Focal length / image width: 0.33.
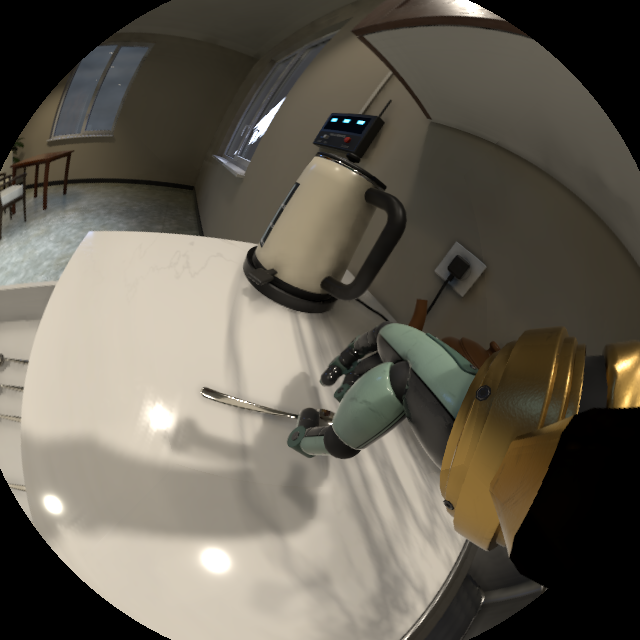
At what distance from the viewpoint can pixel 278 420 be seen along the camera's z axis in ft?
0.572

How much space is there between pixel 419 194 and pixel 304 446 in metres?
0.542

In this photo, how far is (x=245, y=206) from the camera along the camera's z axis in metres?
1.123

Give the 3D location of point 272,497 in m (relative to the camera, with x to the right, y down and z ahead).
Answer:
(-0.036, 0.133, 0.118)

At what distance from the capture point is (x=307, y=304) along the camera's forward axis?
1.012 ft

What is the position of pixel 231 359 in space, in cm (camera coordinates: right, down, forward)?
(-8.8, 3.9, 19.7)

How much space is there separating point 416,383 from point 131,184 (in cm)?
508.1

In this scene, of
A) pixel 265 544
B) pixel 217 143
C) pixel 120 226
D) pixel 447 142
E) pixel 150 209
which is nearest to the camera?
pixel 265 544

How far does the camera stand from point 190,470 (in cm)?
10.4

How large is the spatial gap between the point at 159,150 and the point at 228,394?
16.101 feet

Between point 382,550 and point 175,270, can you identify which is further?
point 175,270

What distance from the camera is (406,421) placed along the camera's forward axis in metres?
0.248

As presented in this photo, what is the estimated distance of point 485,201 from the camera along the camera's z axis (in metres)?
0.300

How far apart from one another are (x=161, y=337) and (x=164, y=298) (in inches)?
2.36

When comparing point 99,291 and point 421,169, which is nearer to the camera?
point 99,291

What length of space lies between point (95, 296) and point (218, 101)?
4.862 meters

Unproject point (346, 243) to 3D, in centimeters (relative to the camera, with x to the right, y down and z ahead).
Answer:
(3.7, -10.6, 28.0)

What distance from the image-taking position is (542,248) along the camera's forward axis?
8.90 inches

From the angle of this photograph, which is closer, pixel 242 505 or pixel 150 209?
pixel 242 505

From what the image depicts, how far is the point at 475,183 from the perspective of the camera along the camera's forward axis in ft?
1.004

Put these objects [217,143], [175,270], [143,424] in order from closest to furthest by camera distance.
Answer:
[143,424], [175,270], [217,143]

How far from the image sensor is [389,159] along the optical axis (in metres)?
0.451

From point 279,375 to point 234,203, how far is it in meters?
1.499
